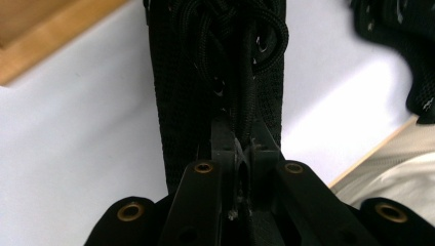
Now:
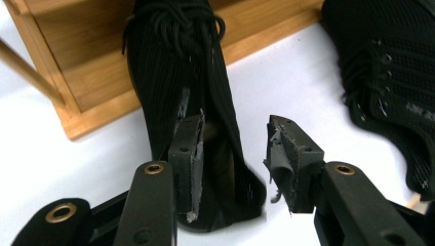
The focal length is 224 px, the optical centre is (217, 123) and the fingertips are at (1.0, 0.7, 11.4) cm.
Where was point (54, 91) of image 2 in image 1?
out of view
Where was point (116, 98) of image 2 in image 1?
[43, 24]
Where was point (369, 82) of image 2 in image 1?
out of view
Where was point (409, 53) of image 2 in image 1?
out of view
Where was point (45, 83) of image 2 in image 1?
out of view
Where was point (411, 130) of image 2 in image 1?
[430, 40]
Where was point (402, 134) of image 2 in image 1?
[417, 44]
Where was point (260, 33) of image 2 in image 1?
out of view
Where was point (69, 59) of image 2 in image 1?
out of view
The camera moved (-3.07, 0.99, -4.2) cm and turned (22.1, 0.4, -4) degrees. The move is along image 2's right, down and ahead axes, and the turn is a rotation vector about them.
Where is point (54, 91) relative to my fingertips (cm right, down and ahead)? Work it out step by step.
Match in image 1: out of view, so can't triangulate
Estimated depth ≈ 21.8 cm
Right of the camera ≈ -16.1 cm
Down from the camera ≈ -3.1 cm
Offset = (right, down, depth) - fingertips = (-16.1, -3.1, 21.8) - (1.0, 0.7, 11.4) = (-17.1, -3.8, 10.4) cm
Is that point where the fingertips would close? no
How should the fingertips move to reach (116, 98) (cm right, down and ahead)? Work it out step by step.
Match in image 1: (43, 24)
Lens distortion: small
With the camera's turn undone = (43, 24) rotated by (-22.1, -0.4, 4) degrees = (61, 105)
Disparity in x = 61 - 116 = -55 px
Pixels from centre = 61 - 217 = -156 px
Depth = (focal length * move right - pixels from centre * move ahead) / disparity = (224 * (-3.07) - (-156) * (-4.2)) / (-55) = (-687.68 - 655.2) / (-55) = -1342.88 / (-55) = 24.4 cm
Right of the camera = (x - centre x) * depth / focal length = (116 - 217) * 24.4 / 224 = -11.0 cm
Down from the camera = (y - centre y) * depth / focal length = (98 - 123) * 24.4 / 224 = -2.7 cm
Offset = (right, down, depth) - fingertips = (-11.0, -2.7, 24.4) - (1.0, 0.7, 11.4) = (-12.0, -3.4, 13.0) cm
Is that point where the fingertips would close? no
